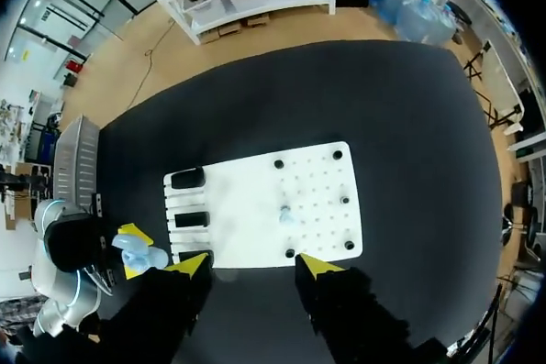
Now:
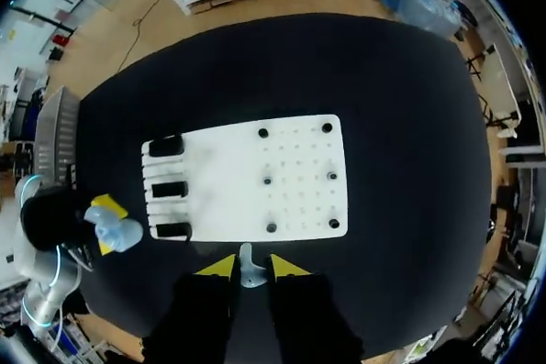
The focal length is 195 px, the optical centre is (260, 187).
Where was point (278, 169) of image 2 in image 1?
[294, 197]
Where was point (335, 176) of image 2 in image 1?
[347, 200]
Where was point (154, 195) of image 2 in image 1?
[177, 225]
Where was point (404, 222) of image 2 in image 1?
[417, 237]
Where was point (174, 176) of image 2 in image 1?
[196, 207]
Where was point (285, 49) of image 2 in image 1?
[293, 82]
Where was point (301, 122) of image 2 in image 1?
[313, 151]
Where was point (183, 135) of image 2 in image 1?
[203, 168]
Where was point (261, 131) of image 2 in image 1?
[276, 162]
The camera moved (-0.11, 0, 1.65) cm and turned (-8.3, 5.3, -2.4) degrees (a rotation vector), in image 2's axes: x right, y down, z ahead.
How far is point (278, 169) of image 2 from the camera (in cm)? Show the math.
Match in image 1: (294, 197)
Lens distortion: small
With the camera's turn undone = (294, 197) rotated by (8.3, -5.3, 2.4) degrees = (276, 170)
Disparity in x = 276 - 278 = -2 px, too small to triangulate
Depth ≈ 23.9 cm
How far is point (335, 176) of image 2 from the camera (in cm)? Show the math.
Match in image 1: (347, 200)
Lens distortion: too large to triangulate
Depth ≈ 22.1 cm
